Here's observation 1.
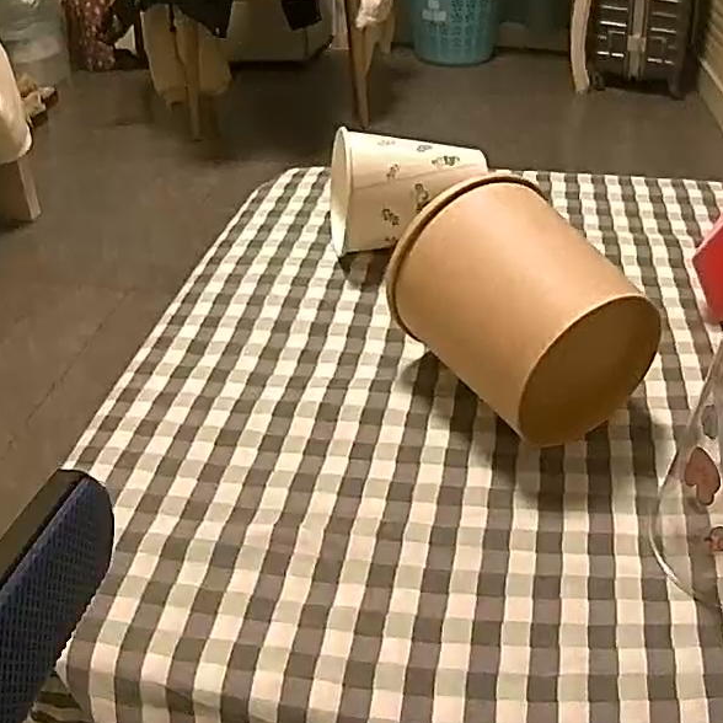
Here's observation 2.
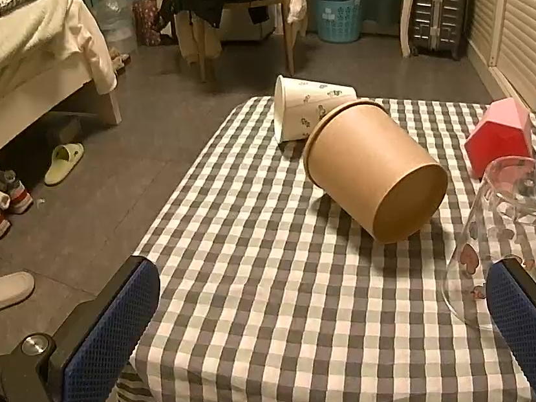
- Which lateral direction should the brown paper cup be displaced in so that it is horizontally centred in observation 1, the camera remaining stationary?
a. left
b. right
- a
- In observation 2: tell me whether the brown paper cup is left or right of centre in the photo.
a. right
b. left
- a
